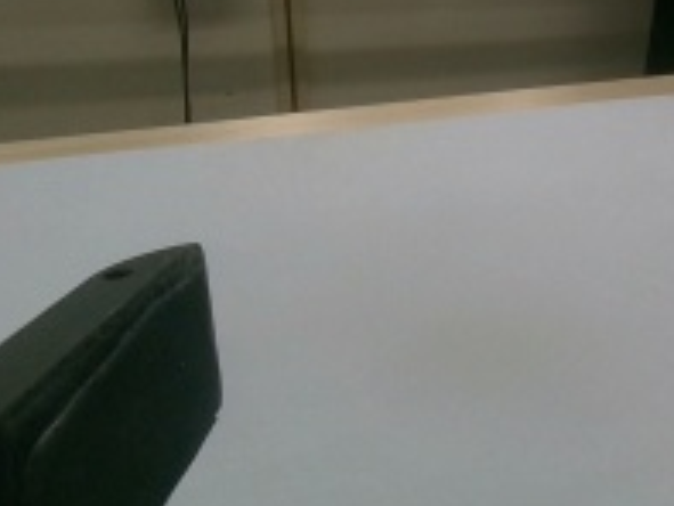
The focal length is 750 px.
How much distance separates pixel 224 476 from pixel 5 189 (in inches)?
9.27

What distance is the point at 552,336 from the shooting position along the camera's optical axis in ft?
0.875

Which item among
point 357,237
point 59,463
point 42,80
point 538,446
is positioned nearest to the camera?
point 59,463

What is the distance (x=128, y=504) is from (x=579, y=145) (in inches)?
15.84

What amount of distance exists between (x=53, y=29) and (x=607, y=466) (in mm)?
1383

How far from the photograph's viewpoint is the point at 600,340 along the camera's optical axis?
0.264 metres

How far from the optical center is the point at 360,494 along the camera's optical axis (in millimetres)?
210

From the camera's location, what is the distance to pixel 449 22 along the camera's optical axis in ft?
5.362

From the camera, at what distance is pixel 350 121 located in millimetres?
534

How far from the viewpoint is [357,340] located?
27.3 centimetres

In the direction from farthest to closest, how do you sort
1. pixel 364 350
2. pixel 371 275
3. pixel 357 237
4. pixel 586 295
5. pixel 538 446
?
pixel 357 237, pixel 371 275, pixel 586 295, pixel 364 350, pixel 538 446

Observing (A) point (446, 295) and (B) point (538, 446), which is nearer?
(B) point (538, 446)

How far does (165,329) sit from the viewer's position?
0.281 ft

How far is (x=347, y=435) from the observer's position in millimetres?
231

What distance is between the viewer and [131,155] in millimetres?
430

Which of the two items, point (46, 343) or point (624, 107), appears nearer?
point (46, 343)

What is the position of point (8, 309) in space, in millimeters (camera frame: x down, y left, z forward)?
(20, 117, 302)

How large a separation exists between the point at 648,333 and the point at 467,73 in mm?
1528

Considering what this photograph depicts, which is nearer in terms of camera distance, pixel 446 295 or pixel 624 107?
pixel 446 295

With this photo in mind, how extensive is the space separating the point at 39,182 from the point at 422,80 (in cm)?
137.1

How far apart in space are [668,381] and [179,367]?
0.667 feet

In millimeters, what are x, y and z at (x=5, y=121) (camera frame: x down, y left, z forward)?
(-235, 571, 1442)

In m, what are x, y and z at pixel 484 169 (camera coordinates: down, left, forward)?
(-0.046, -0.081, 0.402)
